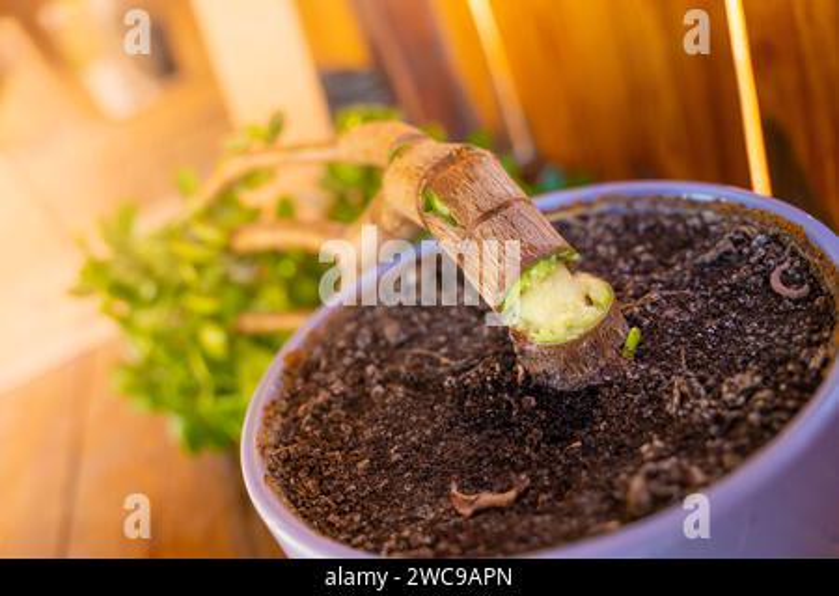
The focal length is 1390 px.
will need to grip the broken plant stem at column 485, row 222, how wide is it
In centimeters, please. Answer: approx. 2.7 centimeters
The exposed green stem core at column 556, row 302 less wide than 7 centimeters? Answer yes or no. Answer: yes
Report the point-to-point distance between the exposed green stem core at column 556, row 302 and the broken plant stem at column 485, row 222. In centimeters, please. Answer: approx. 3.1 centimeters
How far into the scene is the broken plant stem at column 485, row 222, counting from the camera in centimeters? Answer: approx. 37.2 centimeters
